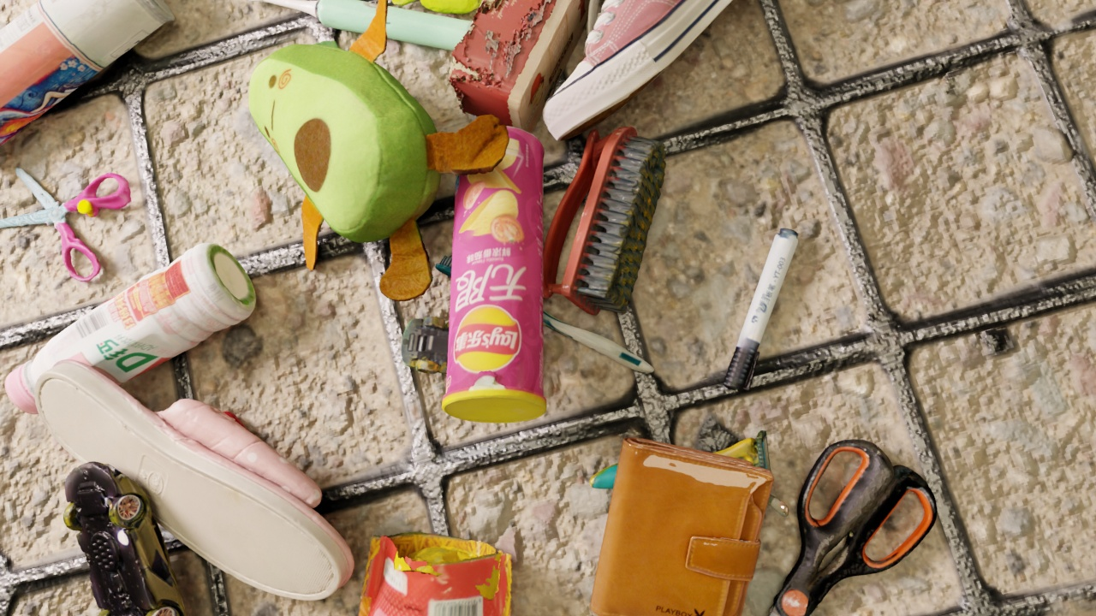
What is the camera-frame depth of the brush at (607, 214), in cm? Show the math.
Edge pixels: (632, 127), (581, 309)
True size across the view ≈ 14.4 cm
Apparent size = sqrt((632 - 581)^2 + (309 - 127)^2) = 189 px
Focal length ≈ 790 px
Distance from the camera = focal length * true size / apparent size = 790 * 14.4 / 189 = 60.2 cm
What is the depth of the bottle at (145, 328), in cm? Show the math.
Edge pixels: (7, 396), (243, 269)
True size across the view ≈ 21.2 cm
Apparent size = sqrt((243 - 7)^2 + (396 - 269)^2) = 268 px
Distance from the camera = focal length * true size / apparent size = 790 * 21.2 / 268 = 62.5 cm
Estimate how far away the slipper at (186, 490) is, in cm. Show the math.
Edge pixels: (58, 364), (343, 585)
True size across the view ≈ 26.7 cm
Apparent size = sqrt((343 - 58)^2 + (585 - 364)^2) = 361 px
Distance from the camera = focal length * true size / apparent size = 790 * 26.7 / 361 = 58.4 cm
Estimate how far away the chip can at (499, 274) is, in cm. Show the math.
Edge pixels: (507, 127), (507, 422)
True size across the view ≈ 21.5 cm
Apparent size = 422 - 127 = 295 px
Distance from the camera = focal length * true size / apparent size = 790 * 21.5 / 295 = 57.6 cm
